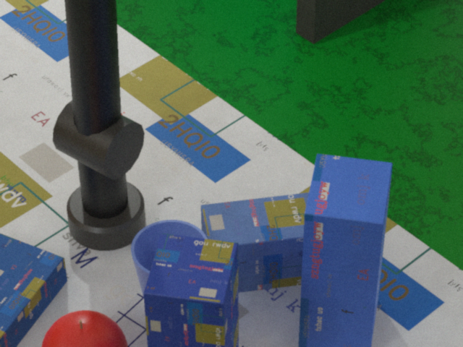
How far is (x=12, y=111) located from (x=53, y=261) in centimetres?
28.6

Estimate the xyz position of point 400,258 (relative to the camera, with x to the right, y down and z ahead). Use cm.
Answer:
(17.9, 9.0, 143.6)

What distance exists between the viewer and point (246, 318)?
1.379 m

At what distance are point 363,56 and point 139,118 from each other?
3.873 feet

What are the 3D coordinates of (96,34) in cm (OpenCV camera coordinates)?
(-12.6, -13.0, 126.6)

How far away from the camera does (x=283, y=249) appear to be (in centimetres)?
136.7

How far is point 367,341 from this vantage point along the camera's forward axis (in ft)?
4.328

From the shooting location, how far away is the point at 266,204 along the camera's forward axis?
1392mm

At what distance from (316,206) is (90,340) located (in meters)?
0.247

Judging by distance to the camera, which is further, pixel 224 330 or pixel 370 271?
pixel 370 271

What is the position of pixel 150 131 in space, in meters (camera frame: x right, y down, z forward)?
(-0.094, -0.048, 1.580)

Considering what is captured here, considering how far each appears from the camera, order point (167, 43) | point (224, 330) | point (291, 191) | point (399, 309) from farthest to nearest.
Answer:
1. point (167, 43)
2. point (291, 191)
3. point (399, 309)
4. point (224, 330)

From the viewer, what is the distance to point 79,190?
146.2 cm

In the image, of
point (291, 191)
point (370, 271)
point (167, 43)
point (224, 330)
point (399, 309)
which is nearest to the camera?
point (224, 330)

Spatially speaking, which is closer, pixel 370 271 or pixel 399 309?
pixel 370 271

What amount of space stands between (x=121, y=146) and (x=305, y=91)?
1.301 meters

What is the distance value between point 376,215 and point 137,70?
21.16 inches

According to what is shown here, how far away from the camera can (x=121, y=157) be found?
1.369 meters

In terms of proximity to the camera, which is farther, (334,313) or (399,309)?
(399,309)

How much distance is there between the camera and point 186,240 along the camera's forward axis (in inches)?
46.54

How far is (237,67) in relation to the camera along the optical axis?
268.0cm

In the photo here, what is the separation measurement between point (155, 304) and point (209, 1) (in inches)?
69.02

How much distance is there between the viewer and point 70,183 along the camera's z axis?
151.9cm
